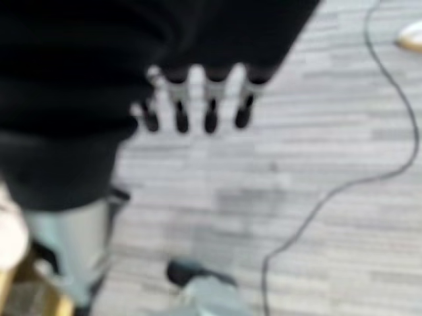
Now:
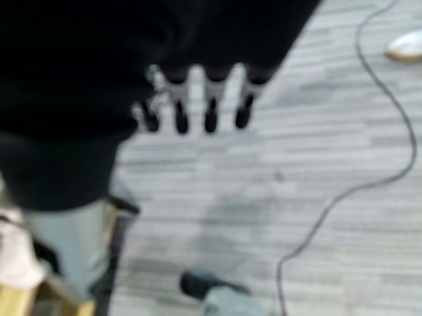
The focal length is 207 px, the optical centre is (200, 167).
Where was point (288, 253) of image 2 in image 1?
[277, 245]
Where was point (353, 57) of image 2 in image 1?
[360, 45]
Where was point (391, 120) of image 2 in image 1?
[395, 112]
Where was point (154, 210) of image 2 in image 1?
[145, 197]
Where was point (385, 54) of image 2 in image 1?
[394, 42]
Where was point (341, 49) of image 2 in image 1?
[348, 34]
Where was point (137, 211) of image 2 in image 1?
[127, 198]
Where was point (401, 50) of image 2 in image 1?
[412, 38]
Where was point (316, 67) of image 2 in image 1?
[321, 53]
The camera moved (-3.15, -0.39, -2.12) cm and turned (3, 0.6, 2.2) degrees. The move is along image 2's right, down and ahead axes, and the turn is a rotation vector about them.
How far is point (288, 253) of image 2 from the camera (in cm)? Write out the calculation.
Same point in image 1: (277, 245)
Lens distortion: small
With the camera's turn undone = (277, 245) rotated by (-3, -0.6, -2.2) degrees = (279, 254)
Shift in x = 279 - 288 = -9 px, too small to triangulate
Estimated depth ≈ 55.8 cm
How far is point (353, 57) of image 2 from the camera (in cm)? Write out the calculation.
Same point in image 1: (360, 45)
Lens distortion: small
With the camera's turn undone = (360, 45) rotated by (-3, -0.6, -2.2) degrees = (348, 54)
Shift in x = 348 - 353 = -5 px, too small to triangulate
Estimated depth ≈ 74.9 cm
